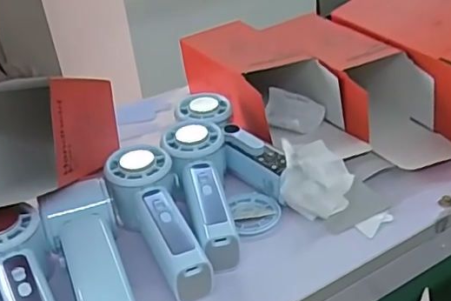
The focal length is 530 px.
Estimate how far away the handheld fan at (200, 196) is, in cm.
46.8
